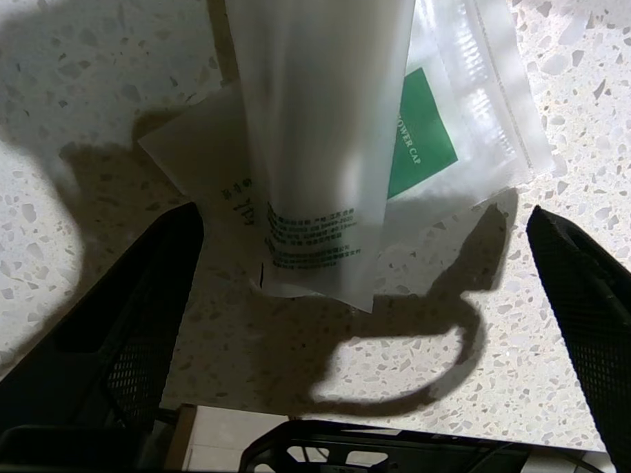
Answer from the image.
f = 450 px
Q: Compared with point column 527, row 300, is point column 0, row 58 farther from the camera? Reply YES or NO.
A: NO
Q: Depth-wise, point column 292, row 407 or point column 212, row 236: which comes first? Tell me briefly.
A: I'd say point column 212, row 236.
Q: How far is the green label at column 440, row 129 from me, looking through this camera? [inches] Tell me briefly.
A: Looks like 5.0 in.
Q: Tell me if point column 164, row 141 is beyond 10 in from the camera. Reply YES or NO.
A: NO
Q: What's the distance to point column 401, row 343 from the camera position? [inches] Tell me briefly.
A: Approximately 6.3 in.
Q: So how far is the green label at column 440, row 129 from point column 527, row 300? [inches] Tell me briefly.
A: Approximately 2.8 in.
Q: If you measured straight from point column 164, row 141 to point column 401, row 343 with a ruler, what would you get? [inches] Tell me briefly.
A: The distance is about 4.0 in.
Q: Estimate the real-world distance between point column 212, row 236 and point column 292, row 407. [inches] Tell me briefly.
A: Roughly 2.9 in in a straight line.
